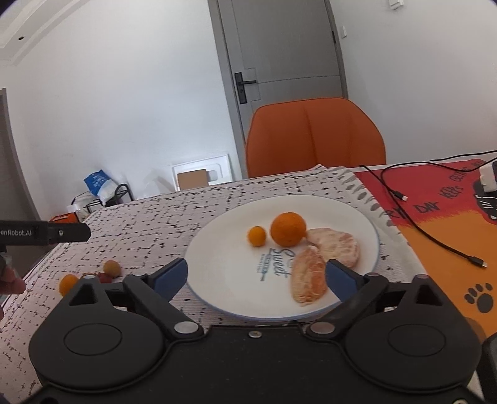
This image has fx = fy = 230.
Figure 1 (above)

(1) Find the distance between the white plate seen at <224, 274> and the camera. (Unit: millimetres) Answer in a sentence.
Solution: From the lens, the white plate seen at <224, 274> is about 251 mm away.
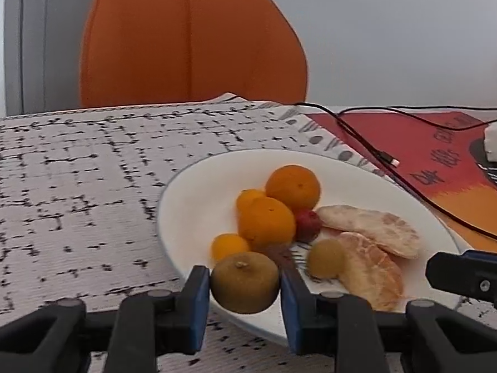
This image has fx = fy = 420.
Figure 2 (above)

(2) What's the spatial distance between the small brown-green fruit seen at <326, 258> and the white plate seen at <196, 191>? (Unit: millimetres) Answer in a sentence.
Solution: Going straight from the small brown-green fruit seen at <326, 258> to the white plate seen at <196, 191> covers 102 mm.
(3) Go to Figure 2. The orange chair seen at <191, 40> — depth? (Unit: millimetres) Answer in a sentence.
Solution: As far as I can tell, the orange chair seen at <191, 40> is 782 mm from the camera.
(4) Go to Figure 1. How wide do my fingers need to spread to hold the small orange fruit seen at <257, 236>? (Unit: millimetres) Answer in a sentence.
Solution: The estimated width of the small orange fruit seen at <257, 236> is 23 mm.
